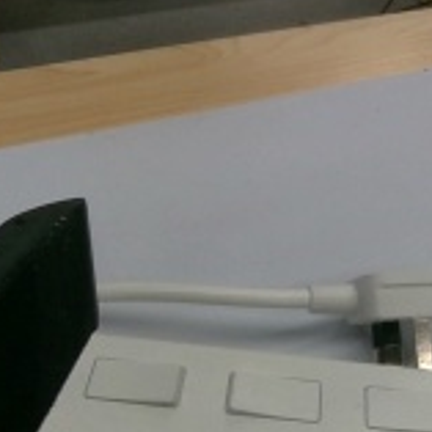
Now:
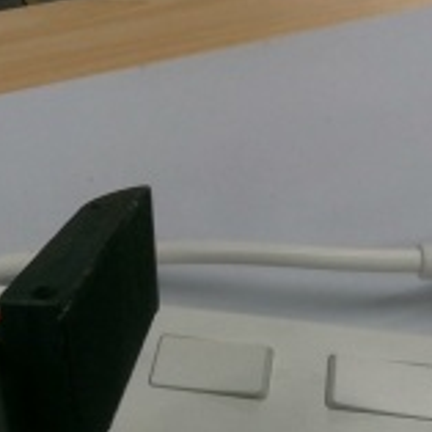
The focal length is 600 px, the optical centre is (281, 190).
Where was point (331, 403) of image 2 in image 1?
[229, 409]
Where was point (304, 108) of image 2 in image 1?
[228, 171]
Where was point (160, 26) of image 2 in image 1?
[109, 94]
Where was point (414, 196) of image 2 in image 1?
[315, 246]
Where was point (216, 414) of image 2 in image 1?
[137, 419]
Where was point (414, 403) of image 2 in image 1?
[294, 409]
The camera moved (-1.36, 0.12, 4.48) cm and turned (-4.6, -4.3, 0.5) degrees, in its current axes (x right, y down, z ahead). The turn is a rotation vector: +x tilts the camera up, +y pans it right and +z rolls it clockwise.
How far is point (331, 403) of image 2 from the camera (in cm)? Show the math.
Same point in image 1: (229, 409)
Lens distortion: small
Without the rotation = (229, 409) rotated by (4.6, 4.3, -0.5) degrees = (277, 355)
Parallax in x = 277 - 331 = -54 px
Pixels from centre = 277 - 281 = -4 px
Depth = (focal length * move right - pixels from centre * move ahead) / parallax = (600 * (-1.36) - (-4) * 4.48) / (-54) = (-816 - (-17.92)) / (-54) = -798.08 / (-54) = 14.8 cm
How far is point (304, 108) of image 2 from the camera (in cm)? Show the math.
Same point in image 1: (228, 171)
Lens distortion: small
Without the rotation = (228, 171) rotated by (4.6, 4.3, -0.5) degrees = (273, 123)
Parallax in x = 273 - 304 = -31 px
Pixels from centre = 273 - 281 = -8 px
Depth = (focal length * move right - pixels from centre * move ahead) / parallax = (600 * (-1.36) - (-8) * 4.48) / (-31) = (-816 - (-35.84)) / (-31) = -780.16 / (-31) = 25.2 cm
